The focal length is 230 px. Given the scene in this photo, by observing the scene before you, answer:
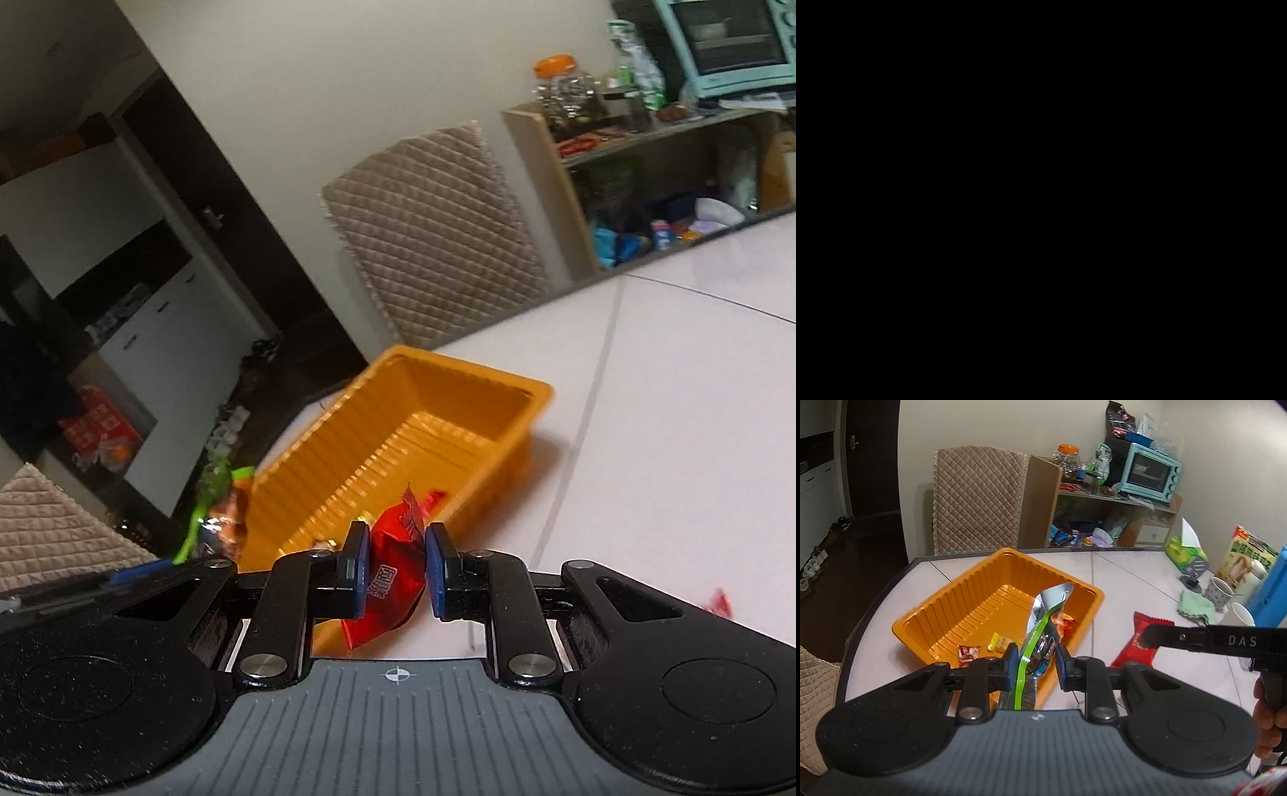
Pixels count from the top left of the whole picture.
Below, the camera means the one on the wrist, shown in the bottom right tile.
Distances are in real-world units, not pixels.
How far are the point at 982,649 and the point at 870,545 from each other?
7.040 feet

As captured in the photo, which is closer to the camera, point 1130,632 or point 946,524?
point 1130,632

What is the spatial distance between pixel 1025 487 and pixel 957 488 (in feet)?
1.546

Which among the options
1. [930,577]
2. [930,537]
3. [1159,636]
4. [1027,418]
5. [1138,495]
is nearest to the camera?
[1159,636]

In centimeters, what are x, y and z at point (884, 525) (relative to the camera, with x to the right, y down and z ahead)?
(-170.2, -74.0, 202.1)

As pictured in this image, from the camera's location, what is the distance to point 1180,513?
121.2 centimetres

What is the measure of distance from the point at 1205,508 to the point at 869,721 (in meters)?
1.520

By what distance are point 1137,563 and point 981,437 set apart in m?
0.998

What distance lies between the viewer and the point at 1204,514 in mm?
1033

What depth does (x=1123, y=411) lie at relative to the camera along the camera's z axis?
1.022m

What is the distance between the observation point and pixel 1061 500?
4.461 ft

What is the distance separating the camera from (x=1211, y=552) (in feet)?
3.373

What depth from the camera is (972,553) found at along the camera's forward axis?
0.535 m

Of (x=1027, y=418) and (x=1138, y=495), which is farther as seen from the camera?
(x=1138, y=495)

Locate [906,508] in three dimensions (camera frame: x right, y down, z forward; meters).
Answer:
(-0.764, -0.487, 1.087)

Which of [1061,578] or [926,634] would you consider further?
[1061,578]

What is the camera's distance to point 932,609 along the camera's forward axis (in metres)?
0.309

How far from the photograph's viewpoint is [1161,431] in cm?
103.3

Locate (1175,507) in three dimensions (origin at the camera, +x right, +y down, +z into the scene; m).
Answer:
(0.907, -0.565, 1.232)

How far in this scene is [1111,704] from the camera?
64 mm

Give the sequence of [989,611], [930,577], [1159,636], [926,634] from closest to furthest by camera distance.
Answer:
[1159,636] → [926,634] → [989,611] → [930,577]

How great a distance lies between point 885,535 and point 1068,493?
195.1 cm

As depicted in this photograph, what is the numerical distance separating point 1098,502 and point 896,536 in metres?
1.877
